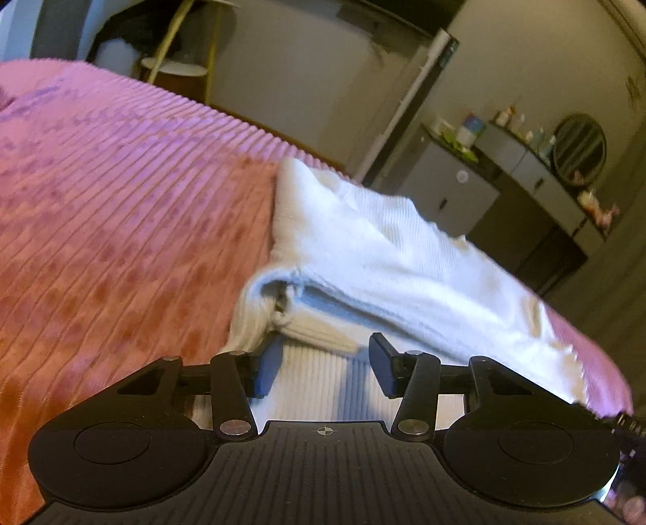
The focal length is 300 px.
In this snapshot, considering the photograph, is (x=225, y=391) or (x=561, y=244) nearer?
(x=225, y=391)

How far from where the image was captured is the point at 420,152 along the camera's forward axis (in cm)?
113.4

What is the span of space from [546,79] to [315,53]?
4.022 feet

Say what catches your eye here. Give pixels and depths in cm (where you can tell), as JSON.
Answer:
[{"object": "small round side table", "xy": [174, 71], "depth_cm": 110.8}, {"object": "white ribbed garment", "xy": [387, 250], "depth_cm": 23.3}, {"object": "round mirror", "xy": [578, 150]}]

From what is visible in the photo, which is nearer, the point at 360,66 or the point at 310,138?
the point at 360,66

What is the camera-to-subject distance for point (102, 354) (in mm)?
105

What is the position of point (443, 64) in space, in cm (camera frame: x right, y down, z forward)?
(49.5, -85.2, 99.6)

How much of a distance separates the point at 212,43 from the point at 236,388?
1.69 meters

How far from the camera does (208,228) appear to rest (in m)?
0.19

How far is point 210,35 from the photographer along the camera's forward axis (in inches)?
46.68

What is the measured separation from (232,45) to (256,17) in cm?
20.7

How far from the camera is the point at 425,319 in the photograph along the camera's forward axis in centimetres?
19.1

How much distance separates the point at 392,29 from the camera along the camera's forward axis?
1.14 meters

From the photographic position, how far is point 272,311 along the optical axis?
0.505 ft

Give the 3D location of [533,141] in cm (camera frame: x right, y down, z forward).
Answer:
(105.2, -63.1, 116.5)

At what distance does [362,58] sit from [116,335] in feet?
5.27

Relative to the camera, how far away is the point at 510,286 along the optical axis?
0.36 metres
